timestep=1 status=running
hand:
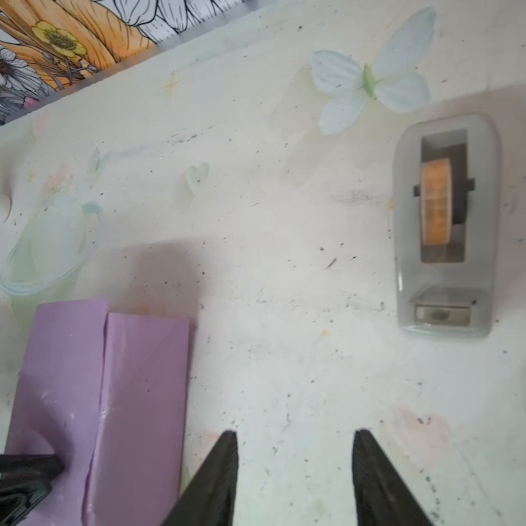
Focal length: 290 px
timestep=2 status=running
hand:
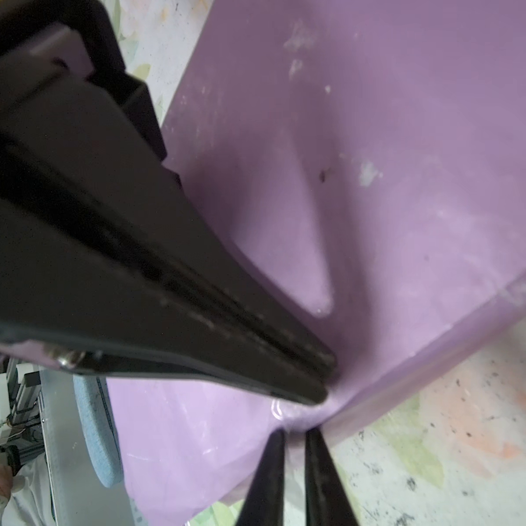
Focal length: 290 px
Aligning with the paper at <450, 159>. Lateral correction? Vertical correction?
Right: 0.03 m, then up: 0.08 m.
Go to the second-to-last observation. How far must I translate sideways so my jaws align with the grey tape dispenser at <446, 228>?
Right: 0.08 m.
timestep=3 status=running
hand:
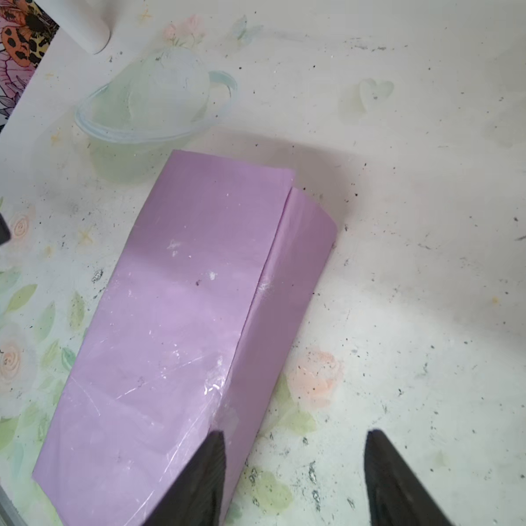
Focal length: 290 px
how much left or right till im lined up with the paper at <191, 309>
Left: 0.07 m.
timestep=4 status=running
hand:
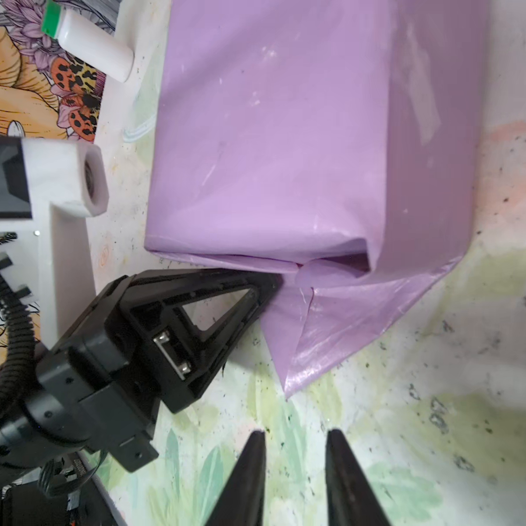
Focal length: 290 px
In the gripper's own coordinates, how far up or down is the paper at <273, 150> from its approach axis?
Up: 0.08 m.
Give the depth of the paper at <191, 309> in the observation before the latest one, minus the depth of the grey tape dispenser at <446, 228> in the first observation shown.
0.06 m.
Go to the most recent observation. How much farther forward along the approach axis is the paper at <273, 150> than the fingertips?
Roughly 0.04 m.
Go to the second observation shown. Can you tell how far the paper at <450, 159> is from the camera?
Roughly 0.06 m.
